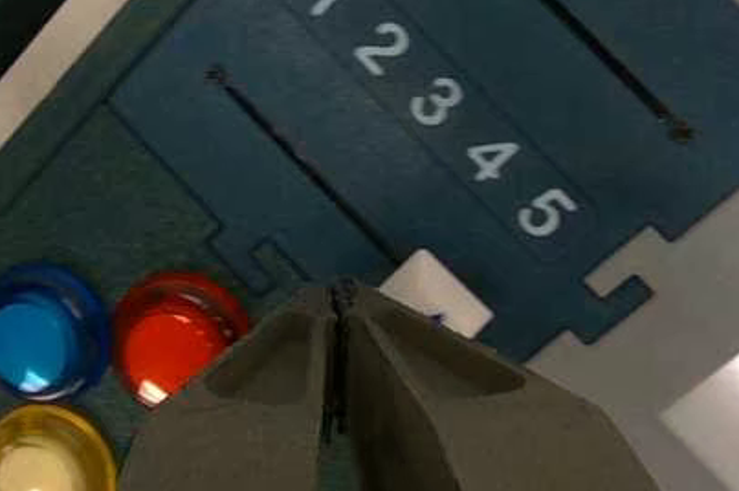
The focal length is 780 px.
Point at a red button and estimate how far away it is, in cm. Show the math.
Location: (175, 339)
Endpoints: (120, 370), (218, 284)
Apparent size = √((218 − 120)² + (370 − 284)²) = 130 px
True size ≈ 2.8 cm
Depth = focal length × true size ÷ apparent size = 780 × 2.8 ÷ 130 = 16.8 cm
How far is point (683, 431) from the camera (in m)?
0.151
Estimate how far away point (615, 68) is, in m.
0.144
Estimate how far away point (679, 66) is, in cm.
14.2
